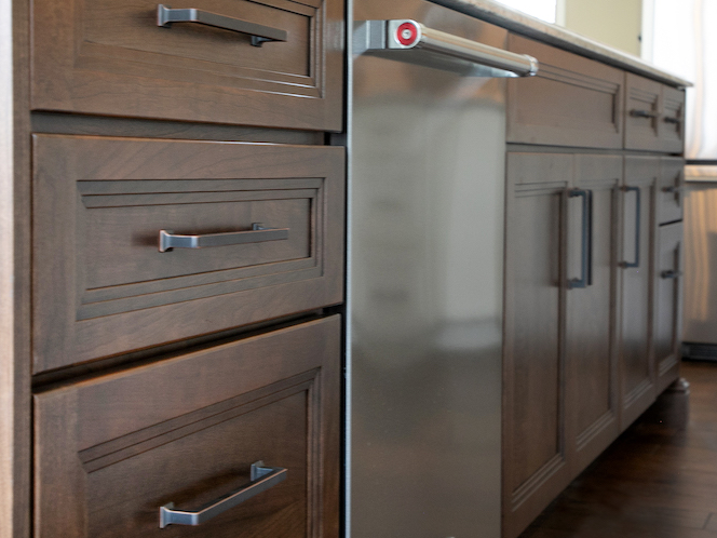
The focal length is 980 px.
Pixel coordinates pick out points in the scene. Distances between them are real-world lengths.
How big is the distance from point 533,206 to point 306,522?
0.83 m

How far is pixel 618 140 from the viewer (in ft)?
7.30

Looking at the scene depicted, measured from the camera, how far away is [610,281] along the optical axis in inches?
86.1

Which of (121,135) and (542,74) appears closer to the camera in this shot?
(121,135)

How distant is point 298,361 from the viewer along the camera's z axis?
1027mm

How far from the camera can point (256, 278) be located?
0.95 meters

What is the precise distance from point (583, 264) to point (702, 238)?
193 cm

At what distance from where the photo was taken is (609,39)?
7015mm

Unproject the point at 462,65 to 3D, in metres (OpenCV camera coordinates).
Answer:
(0.14, -0.28, 1.36)

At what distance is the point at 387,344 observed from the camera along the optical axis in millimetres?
1200

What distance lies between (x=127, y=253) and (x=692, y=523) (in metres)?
1.57

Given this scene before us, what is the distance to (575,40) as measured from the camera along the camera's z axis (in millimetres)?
1845

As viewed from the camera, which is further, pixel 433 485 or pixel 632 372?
pixel 632 372

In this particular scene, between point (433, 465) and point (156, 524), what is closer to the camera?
point (156, 524)

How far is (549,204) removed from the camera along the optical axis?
179 centimetres

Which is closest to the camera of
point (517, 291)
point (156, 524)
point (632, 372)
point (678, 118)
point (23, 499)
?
point (23, 499)

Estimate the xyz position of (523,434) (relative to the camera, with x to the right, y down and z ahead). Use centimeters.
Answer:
(28, 29, 170)

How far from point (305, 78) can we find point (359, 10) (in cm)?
14

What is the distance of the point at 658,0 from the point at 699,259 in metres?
0.98

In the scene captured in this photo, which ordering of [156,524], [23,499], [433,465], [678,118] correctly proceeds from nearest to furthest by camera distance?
[23,499]
[156,524]
[433,465]
[678,118]

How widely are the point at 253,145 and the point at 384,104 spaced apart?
0.29 metres

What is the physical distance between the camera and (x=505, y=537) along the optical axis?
1.64 metres

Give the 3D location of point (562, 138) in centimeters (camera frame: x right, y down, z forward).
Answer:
(38, -24, 183)
